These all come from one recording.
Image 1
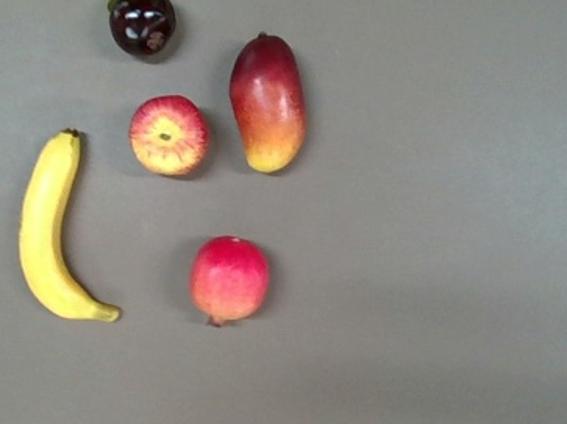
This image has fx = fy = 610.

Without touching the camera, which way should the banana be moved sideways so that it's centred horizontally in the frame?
right
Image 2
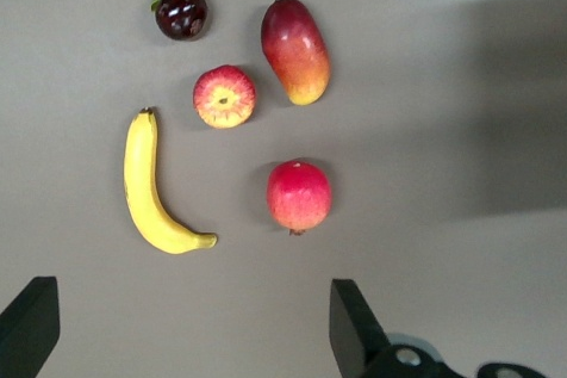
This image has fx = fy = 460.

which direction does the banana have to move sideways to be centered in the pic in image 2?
right
